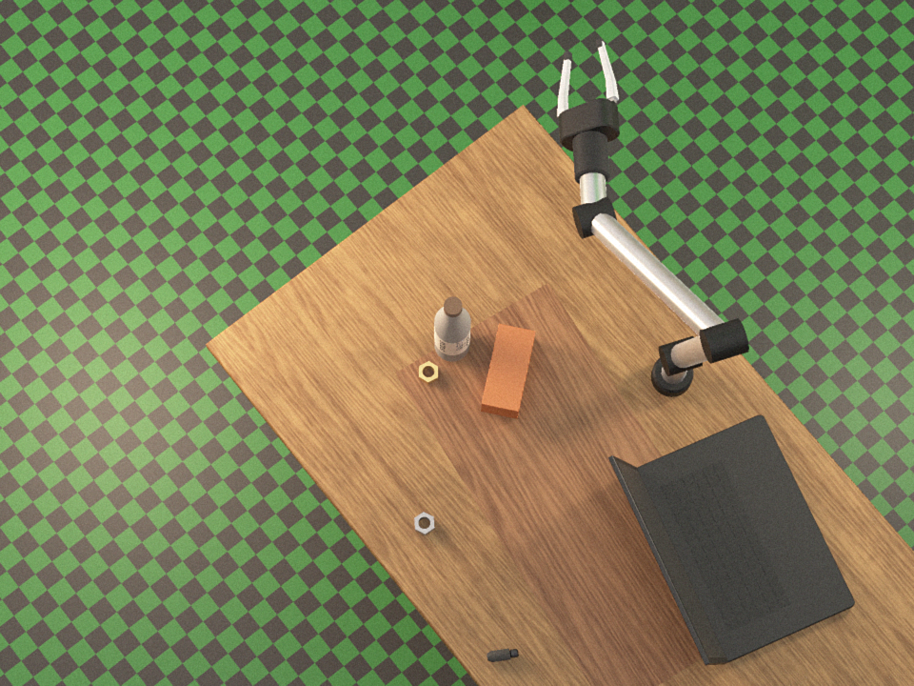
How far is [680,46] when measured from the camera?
434.8 cm

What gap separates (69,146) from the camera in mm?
4274

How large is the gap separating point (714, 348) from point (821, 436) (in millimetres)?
1260

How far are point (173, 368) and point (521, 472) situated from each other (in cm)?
103.5

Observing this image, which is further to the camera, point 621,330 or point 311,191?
point 311,191

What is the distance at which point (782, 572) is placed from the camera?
333.5cm

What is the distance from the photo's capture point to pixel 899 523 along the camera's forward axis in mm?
4071

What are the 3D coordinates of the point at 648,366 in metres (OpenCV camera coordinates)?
(0.326, 0.040, 3.441)

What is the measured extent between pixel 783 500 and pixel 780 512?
0.020 m

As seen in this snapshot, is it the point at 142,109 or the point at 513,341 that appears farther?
the point at 142,109

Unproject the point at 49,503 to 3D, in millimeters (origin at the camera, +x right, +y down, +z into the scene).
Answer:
(-820, 322, 4067)

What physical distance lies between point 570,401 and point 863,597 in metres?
0.581

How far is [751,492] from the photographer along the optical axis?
11.059 ft

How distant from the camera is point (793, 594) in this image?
10.910 feet

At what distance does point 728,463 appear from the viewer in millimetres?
3384

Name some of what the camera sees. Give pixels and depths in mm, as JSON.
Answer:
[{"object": "nut", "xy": [425, 367], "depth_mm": 3423}, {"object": "bottle", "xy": [452, 331], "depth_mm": 3287}]

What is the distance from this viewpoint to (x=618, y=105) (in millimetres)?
4310
